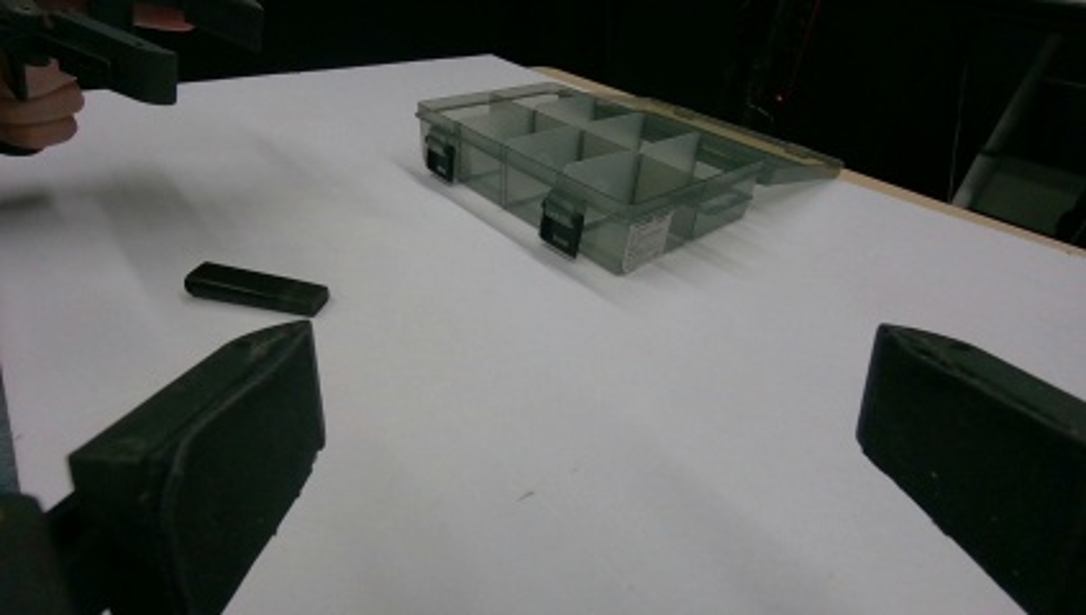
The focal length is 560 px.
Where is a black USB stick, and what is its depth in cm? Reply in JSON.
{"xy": [221, 283], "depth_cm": 24.6}
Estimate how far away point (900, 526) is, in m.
0.180
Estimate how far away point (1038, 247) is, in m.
0.356
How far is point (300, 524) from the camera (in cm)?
16.5
